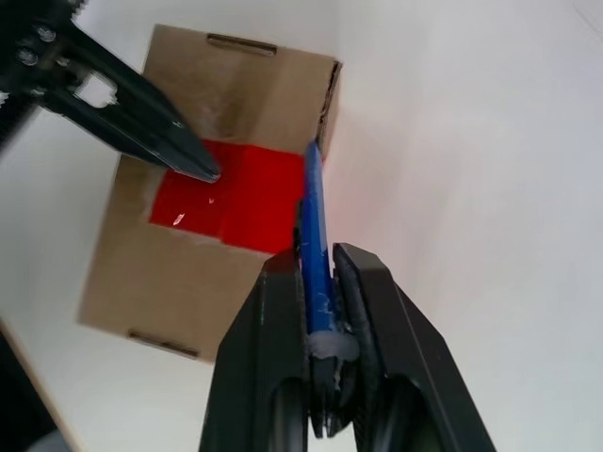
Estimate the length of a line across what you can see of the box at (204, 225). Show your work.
True size ≈ 13.9 cm
Edge pixels: (171, 349), (254, 41)
Apparent size = √((254 - 171)² + (349 - 41)²) = 319 px
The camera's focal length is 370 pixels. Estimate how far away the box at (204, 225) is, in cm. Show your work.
Distance from the camera = focal length · true size / apparent size = 370 · 13.9 / 319 = 16.1 cm
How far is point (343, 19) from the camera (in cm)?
23.0
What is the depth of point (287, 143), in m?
0.16
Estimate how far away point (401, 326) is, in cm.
6.4
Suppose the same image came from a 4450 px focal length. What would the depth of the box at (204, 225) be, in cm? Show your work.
Distance from the camera = focal length · true size / apparent size = 4450 · 13.9 / 319 = 193.9 cm
